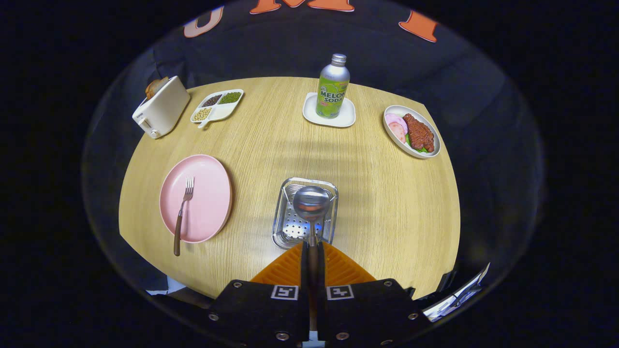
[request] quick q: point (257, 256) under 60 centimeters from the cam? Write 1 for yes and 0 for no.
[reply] 1
